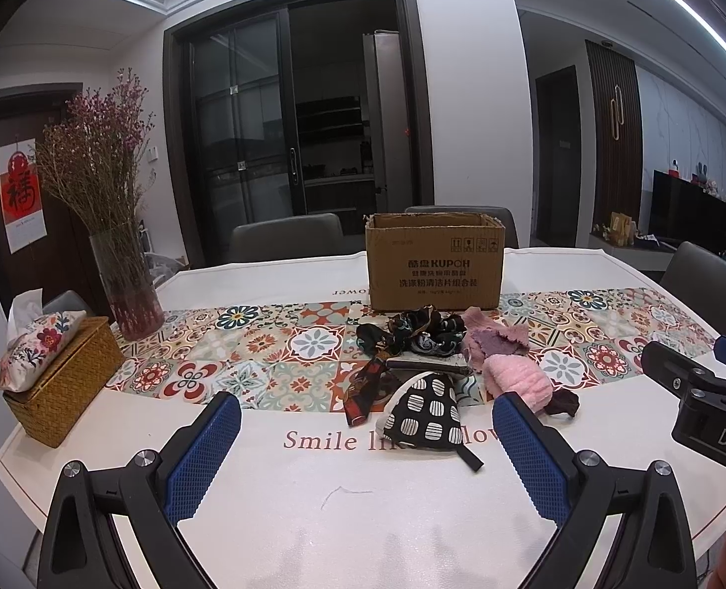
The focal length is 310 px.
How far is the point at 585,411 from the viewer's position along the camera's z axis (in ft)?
0.92

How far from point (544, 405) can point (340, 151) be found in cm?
377.7

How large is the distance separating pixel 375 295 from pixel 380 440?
0.28 meters

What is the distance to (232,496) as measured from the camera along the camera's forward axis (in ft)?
0.77

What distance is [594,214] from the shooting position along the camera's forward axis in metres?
2.18

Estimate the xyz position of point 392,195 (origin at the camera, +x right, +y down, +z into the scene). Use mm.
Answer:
(176, -605, 1802)

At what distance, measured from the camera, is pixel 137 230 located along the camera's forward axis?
0.51m

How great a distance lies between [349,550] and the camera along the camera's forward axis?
0.19 meters

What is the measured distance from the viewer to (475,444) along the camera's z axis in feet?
0.91

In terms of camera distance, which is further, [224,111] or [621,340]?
[224,111]

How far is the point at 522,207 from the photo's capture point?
5.054 feet

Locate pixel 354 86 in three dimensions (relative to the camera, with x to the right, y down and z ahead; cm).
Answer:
(-10.3, -245.3, 299.8)

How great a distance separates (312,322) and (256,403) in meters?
0.20

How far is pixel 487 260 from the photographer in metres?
0.48

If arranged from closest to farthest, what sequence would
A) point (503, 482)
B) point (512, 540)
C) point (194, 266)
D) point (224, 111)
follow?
point (512, 540), point (503, 482), point (224, 111), point (194, 266)

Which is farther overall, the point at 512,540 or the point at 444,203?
the point at 444,203

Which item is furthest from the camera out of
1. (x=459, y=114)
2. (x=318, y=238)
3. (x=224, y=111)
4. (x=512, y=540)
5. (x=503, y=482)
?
(x=224, y=111)

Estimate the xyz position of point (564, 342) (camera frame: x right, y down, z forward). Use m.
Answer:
(0.321, 0.074, 0.408)

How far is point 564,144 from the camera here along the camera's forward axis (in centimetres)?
259.2

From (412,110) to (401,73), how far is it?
302 mm

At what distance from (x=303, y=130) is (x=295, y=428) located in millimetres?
3774

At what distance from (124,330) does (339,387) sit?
1.678 ft

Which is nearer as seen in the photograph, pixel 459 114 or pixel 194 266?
pixel 459 114
